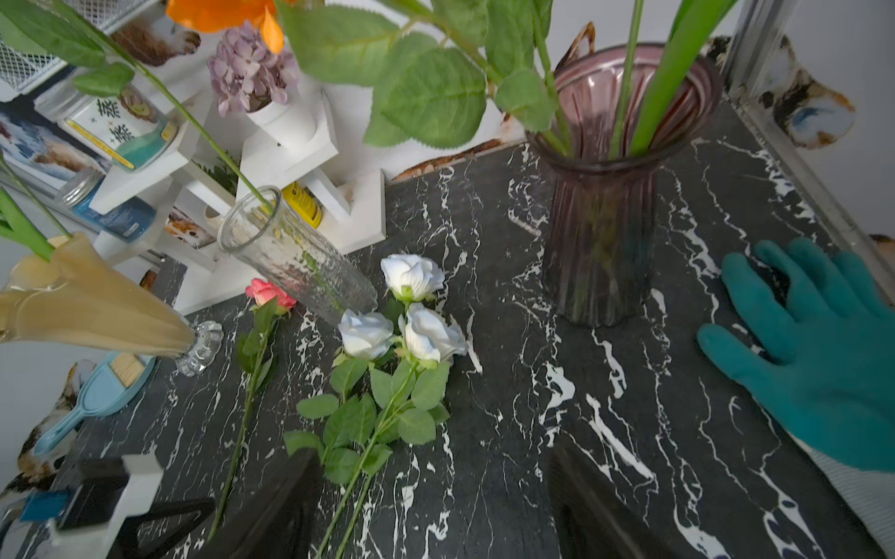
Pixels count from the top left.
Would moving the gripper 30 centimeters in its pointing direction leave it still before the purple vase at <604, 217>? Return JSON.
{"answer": false}
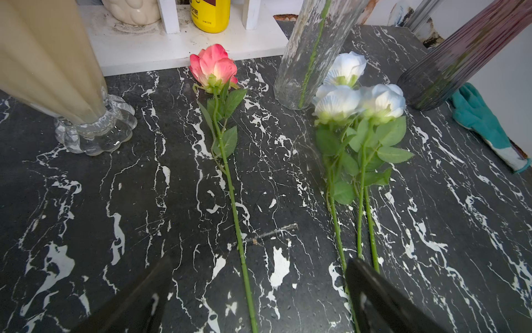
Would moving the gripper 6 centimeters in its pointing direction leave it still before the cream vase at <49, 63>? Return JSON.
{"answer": true}
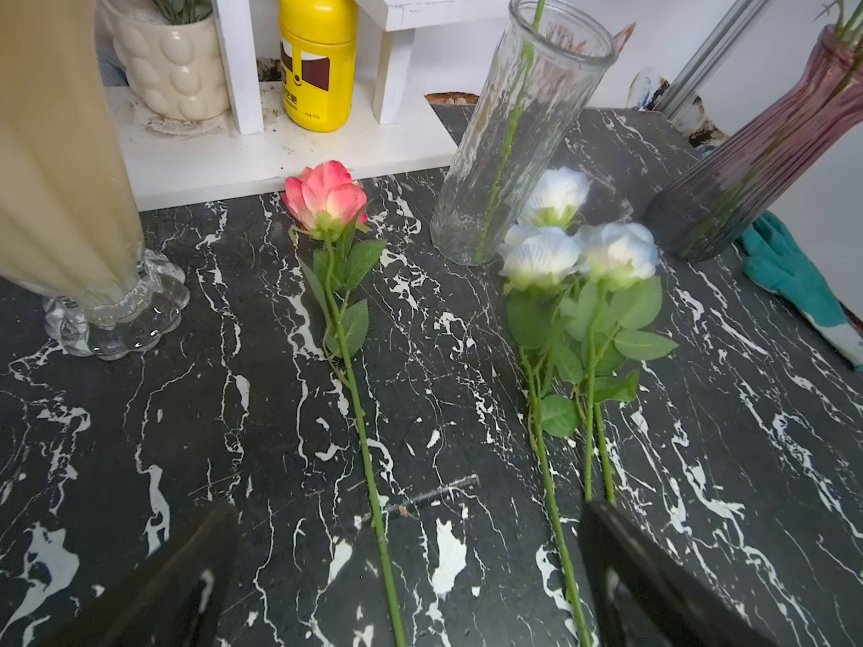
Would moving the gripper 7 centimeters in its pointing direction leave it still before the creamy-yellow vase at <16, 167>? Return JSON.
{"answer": true}
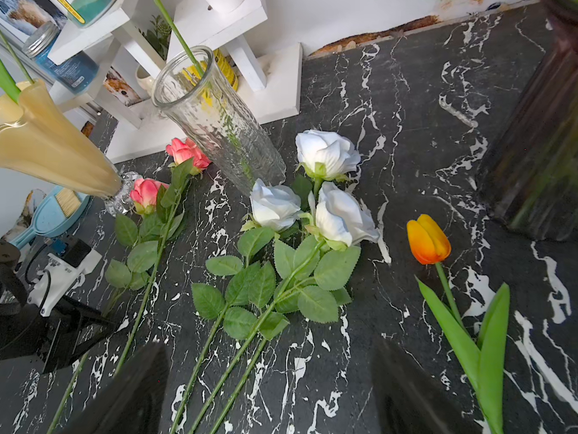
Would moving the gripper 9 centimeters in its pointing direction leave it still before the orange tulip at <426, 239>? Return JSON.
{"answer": true}
